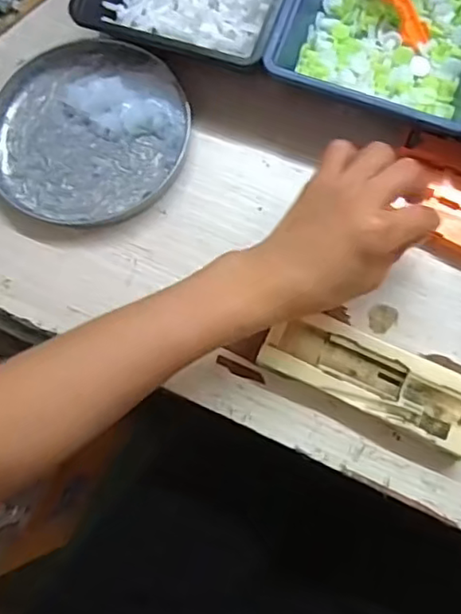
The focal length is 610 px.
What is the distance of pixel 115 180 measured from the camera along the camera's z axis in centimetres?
44.2

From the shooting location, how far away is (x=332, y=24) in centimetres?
42.7

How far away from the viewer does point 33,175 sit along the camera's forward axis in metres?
0.453

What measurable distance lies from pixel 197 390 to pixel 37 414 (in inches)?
4.50

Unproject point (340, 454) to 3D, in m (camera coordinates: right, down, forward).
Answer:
(0.070, 0.092, 0.388)

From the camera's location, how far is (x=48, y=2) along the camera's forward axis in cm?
47.9

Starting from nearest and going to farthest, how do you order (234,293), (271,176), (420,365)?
(234,293), (420,365), (271,176)

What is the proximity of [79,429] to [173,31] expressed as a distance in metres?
0.286

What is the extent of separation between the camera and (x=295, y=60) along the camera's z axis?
0.406m

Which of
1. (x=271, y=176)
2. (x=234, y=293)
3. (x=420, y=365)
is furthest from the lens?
(x=271, y=176)

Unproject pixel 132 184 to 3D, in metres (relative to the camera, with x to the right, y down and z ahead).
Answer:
(-0.070, -0.090, 0.440)

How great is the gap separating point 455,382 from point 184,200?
0.222 m

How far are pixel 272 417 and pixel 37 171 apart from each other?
0.247 metres

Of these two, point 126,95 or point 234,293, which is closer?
point 234,293

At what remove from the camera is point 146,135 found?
1.447ft

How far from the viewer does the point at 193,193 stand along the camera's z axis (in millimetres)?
436

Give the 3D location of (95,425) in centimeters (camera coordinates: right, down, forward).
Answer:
(-7.0, 6.2, 33.7)

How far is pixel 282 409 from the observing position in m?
0.397

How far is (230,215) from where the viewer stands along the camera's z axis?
429 mm

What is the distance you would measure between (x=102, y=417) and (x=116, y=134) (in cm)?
21.4

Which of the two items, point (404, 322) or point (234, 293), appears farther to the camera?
point (404, 322)

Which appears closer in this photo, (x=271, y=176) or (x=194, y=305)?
(x=194, y=305)

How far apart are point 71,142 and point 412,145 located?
0.821 feet
